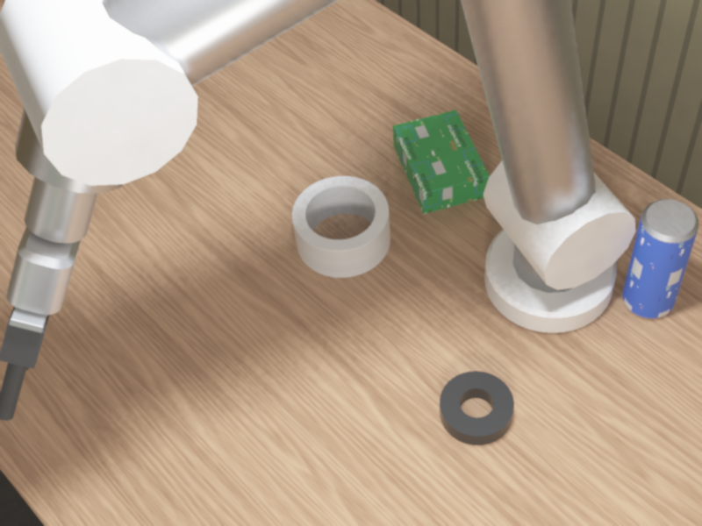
Q: Does the box @ x=440, y=161 lie farther from the camera than the can @ x=659, y=258? Write 1 for yes and 0 for no.
A: 1
Q: The spot at pixel x=501, y=216 is how far from the can @ x=659, y=258? (in m) Digits only.
A: 0.154
Q: What is the distance between the camera and the spot at pixel x=644, y=29? (in m) Digits only.
A: 1.439
